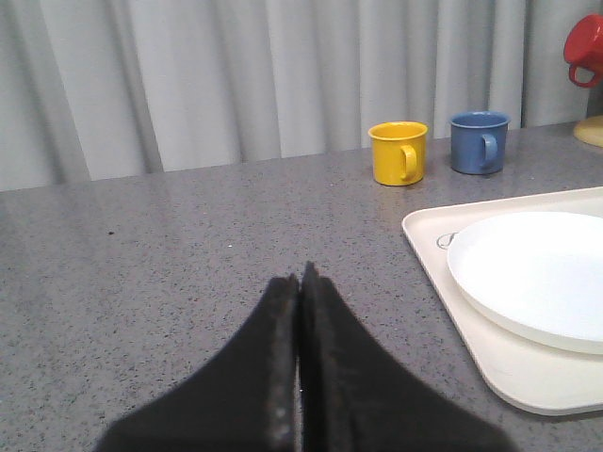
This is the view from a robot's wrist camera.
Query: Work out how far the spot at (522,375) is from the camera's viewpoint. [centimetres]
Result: The spot at (522,375) sits about 30.3 cm away.
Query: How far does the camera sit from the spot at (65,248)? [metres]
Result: The spot at (65,248) sits about 0.545 m away.
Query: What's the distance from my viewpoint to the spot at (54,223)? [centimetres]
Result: Looks like 61.3 cm.
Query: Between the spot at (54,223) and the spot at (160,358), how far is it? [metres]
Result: The distance is about 0.349 m.
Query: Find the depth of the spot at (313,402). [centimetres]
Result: About 8.3 cm.
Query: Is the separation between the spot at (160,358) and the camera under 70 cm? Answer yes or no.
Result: Yes.
